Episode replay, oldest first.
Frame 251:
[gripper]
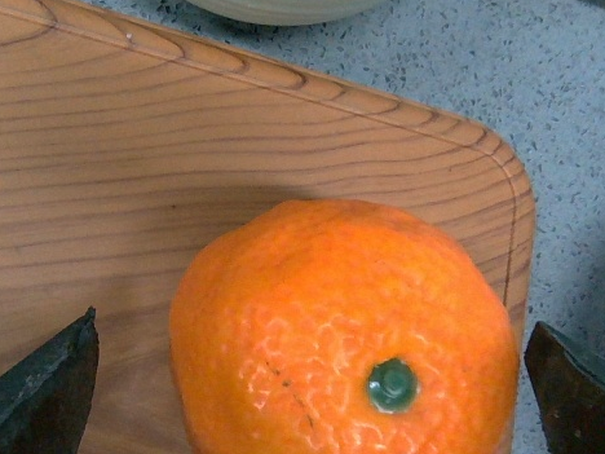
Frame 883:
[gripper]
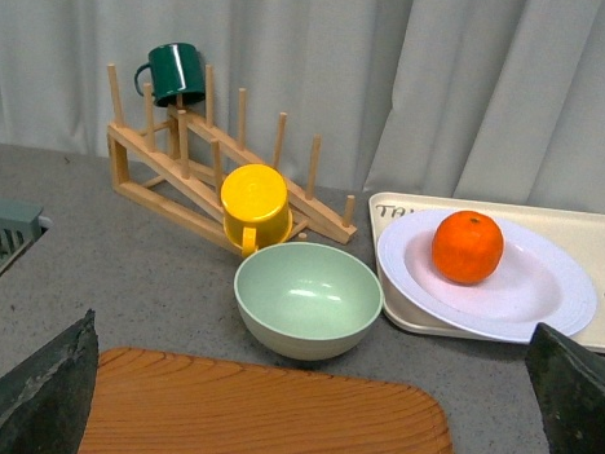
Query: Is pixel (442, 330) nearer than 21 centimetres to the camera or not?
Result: no
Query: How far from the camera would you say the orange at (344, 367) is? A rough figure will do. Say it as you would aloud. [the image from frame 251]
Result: eight centimetres
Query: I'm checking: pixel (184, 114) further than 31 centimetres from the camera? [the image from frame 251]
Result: no
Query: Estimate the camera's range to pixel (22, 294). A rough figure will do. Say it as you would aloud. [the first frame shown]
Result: thirteen centimetres
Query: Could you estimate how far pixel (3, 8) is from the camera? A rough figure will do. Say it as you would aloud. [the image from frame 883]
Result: sixty-nine centimetres
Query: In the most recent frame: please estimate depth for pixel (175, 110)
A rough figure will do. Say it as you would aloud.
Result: seventy centimetres
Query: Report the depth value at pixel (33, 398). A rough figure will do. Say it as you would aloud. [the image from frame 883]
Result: seven centimetres
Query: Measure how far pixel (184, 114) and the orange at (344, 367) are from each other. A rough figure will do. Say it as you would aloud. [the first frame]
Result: ten centimetres
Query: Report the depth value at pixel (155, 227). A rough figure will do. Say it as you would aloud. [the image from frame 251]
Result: fifteen centimetres
